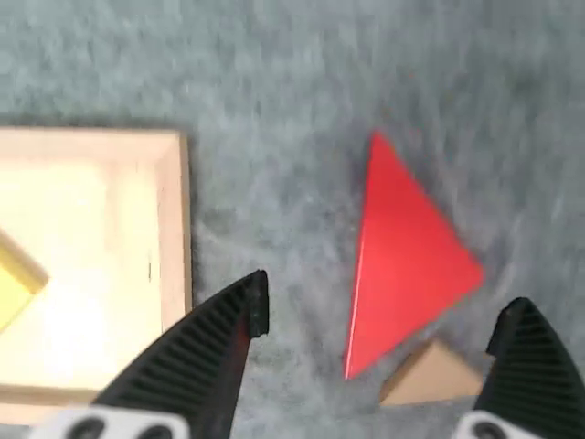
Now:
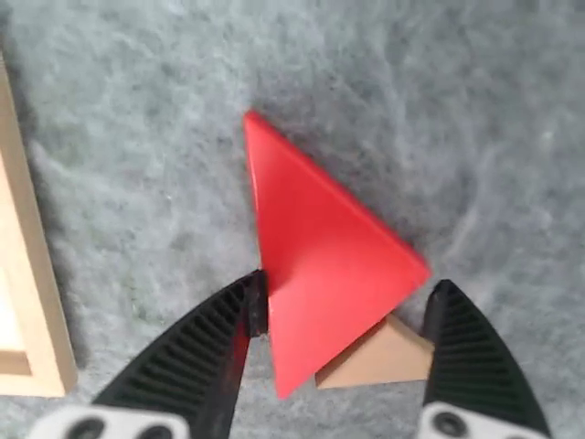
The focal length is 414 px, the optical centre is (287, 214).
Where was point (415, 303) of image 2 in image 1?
[455, 332]
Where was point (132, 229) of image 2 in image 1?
hidden
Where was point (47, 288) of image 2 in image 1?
hidden
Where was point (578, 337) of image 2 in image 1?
out of view
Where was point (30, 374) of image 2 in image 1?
hidden
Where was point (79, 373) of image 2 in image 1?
hidden
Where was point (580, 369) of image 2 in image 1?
out of view
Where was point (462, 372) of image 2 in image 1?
on the gripper
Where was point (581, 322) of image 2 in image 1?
out of view
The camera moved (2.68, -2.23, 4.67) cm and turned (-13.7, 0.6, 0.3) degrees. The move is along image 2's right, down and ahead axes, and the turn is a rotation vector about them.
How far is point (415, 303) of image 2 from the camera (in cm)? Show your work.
In image 1: (455, 332)
Lens distortion: small
With the camera's turn undone = (455, 332) rotated by (13.7, -0.6, -0.3) degrees = (444, 229)
Shift in y = 229 - 303 = -74 px
Pixels from centre = 229 - 214 = 15 px
Depth = (focal length * move down - pixels from centre * move ahead) / shift = (414 * (-2.23) - 15 * 4.67) / (-74) = (-923.22 - 70.05) / (-74) = -993.27 / (-74) = 13.4 cm
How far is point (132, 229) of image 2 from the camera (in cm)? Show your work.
In image 1: hidden, so can't triangulate
Estimated depth ~ 12.7 cm
